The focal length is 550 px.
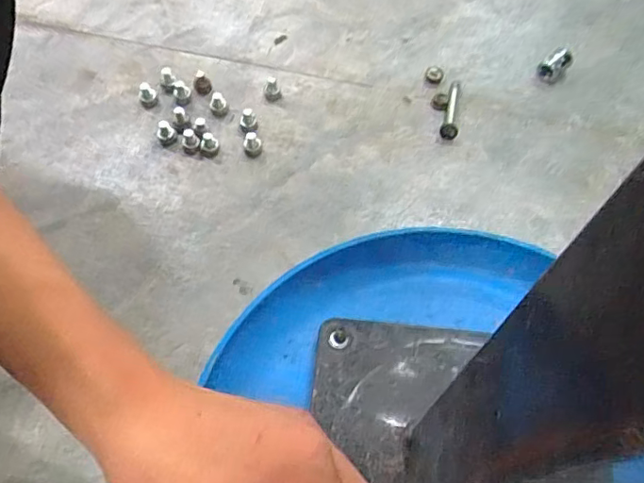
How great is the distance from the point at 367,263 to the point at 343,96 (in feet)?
0.566

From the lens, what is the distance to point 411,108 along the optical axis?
1.494 feet

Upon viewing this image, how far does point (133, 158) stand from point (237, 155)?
81 millimetres

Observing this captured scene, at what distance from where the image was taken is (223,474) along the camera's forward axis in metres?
0.209

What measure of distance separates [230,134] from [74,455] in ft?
0.825

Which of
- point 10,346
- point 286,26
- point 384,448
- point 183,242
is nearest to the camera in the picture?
point 10,346

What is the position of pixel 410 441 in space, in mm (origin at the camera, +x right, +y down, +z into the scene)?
(46, 104, 283)

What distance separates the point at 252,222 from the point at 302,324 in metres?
0.091

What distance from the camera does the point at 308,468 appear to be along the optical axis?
0.715 feet

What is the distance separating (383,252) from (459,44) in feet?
0.800

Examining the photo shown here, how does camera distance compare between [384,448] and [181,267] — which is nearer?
[384,448]

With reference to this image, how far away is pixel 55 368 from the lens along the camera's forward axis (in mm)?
203

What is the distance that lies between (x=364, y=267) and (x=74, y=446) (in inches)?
7.99

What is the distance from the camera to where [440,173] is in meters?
0.421

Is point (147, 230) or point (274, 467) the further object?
point (147, 230)

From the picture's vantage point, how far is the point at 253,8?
518 mm

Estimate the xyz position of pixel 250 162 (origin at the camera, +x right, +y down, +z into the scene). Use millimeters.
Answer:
(-56, -61, 423)

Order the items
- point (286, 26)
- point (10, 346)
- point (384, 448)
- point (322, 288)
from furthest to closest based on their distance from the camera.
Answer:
point (286, 26), point (322, 288), point (384, 448), point (10, 346)

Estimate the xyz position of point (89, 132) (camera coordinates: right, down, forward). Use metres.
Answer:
(-0.187, -0.088, 0.439)

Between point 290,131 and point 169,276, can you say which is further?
point 290,131

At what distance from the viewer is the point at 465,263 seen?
359 mm

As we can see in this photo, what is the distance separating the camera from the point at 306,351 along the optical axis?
0.344 meters

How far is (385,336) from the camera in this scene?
0.325 m
